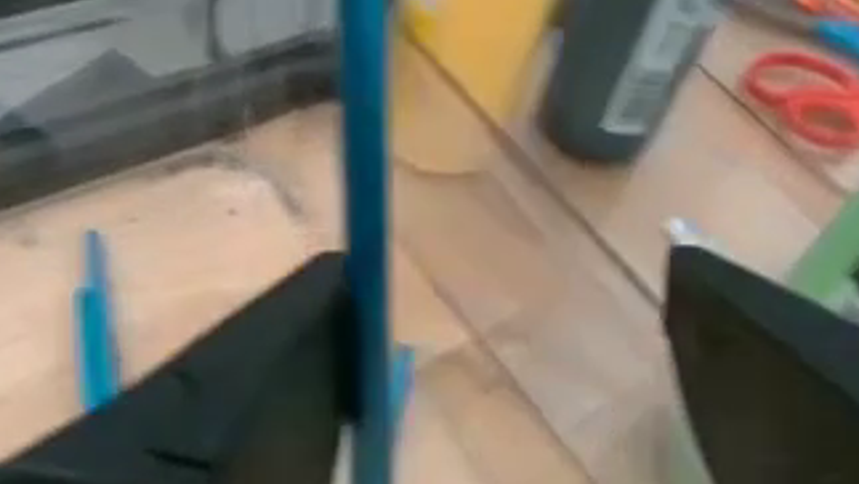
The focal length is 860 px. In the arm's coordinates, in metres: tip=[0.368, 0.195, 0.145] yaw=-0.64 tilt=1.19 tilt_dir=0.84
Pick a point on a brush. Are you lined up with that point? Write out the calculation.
Brush: at (357, 38)
Spot straight below the gripper: below the picture
Error right in the picture: about -0.023 m
Error up in the picture: about 0.006 m
Picture right, in the arm's axes = (cos(yaw), sin(yaw)) = (cos(-0.64), sin(-0.64)) = (0.802, -0.597)
Picture up, in the arm's axes = (-sin(yaw), cos(yaw)) = (0.597, 0.802)
Move = error right * picture right + error up * picture up = -0.023 * (0.802, -0.597) + 0.006 * (0.597, 0.802) = (-0.015, 0.019) m
New position = tip + move = (0.368, 0.195) + (-0.015, 0.019) = (0.353, 0.214) m
Length of the move = sqrt((-0.015)^2 + 0.019^2) = 0.024 m
Lined up (within 0.02 m)? 0.024 >= 0.02, so no
